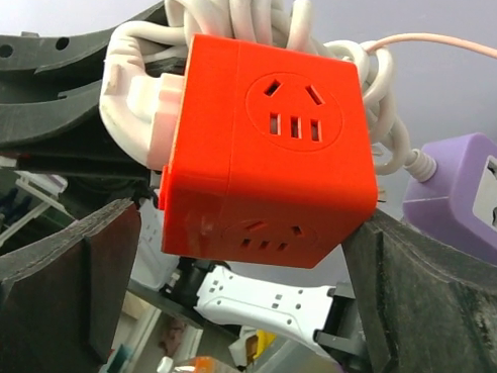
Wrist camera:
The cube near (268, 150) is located 4.9 cm from the end effector's fingertips.
